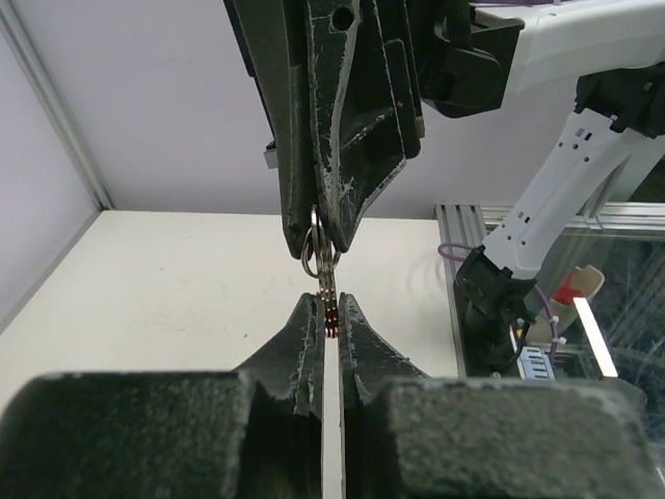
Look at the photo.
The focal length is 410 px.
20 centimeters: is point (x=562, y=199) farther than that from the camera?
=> Yes
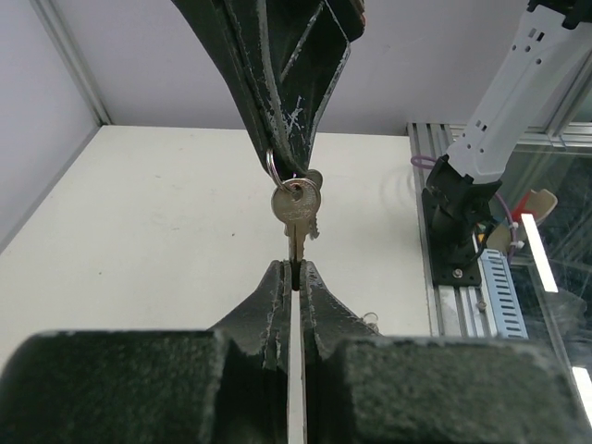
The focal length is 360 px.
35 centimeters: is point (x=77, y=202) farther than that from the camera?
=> Yes
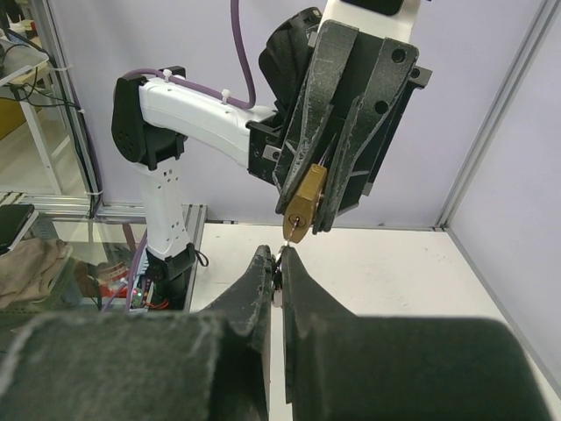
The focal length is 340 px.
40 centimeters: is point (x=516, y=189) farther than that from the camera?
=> Yes
